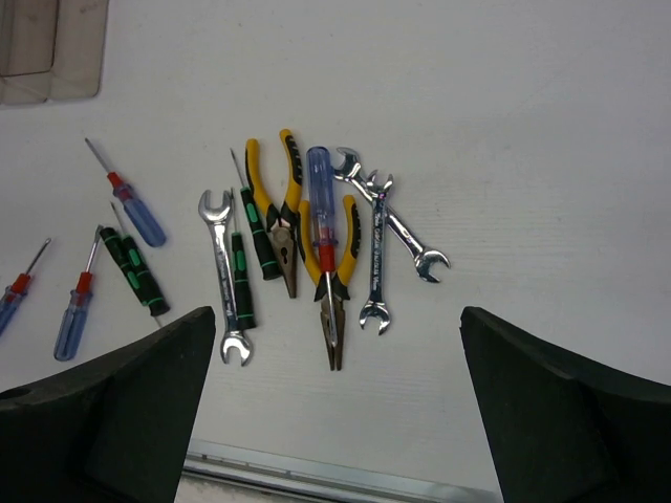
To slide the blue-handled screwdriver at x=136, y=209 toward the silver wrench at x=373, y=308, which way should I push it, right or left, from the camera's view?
Right

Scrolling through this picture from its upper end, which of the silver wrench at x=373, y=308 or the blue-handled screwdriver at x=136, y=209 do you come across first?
The blue-handled screwdriver

